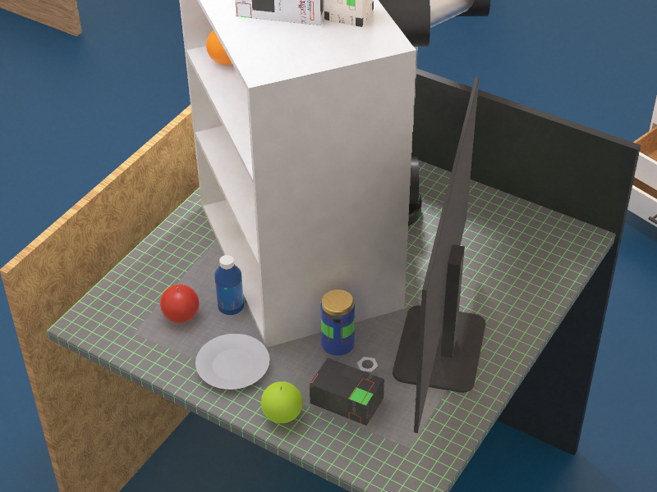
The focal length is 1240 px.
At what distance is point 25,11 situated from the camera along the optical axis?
505.6 cm

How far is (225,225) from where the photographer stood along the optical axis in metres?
2.888

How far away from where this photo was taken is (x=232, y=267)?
2.628 meters

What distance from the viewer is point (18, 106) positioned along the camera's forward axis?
182.88 inches

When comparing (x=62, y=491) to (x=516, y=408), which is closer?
(x=62, y=491)

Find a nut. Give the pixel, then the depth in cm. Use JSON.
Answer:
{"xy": [368, 363], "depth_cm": 257.9}

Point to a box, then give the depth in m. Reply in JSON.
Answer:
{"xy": [346, 391], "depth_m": 2.456}

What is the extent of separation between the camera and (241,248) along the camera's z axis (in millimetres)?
2829

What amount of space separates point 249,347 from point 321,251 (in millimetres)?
282

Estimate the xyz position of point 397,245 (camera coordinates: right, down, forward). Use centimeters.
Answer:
(14.4, -0.1, 256.5)

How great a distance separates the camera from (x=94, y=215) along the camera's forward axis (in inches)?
109.87

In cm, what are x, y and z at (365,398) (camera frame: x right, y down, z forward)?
(7.2, 30.0, 244.4)

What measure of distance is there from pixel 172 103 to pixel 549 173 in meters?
2.118

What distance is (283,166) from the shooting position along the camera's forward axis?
230.8 centimetres

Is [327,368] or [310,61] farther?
[327,368]

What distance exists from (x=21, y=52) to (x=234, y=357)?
8.876 ft

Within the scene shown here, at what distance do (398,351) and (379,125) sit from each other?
0.528m

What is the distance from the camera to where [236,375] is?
2.564 m

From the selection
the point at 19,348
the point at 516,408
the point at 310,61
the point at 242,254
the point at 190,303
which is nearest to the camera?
the point at 310,61
